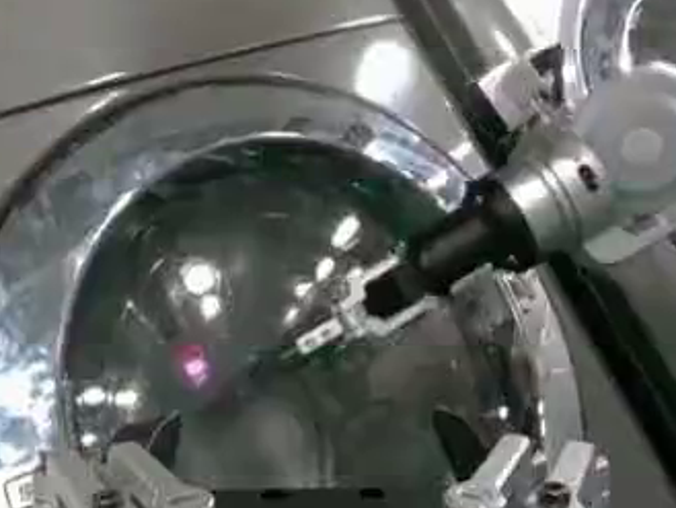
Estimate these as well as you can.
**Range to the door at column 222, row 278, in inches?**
22.3 in

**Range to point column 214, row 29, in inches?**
26.0 in

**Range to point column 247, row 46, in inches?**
26.5 in

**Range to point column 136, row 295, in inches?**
21.0 in

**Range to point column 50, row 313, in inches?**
18.3 in

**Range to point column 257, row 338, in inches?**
22.1 in

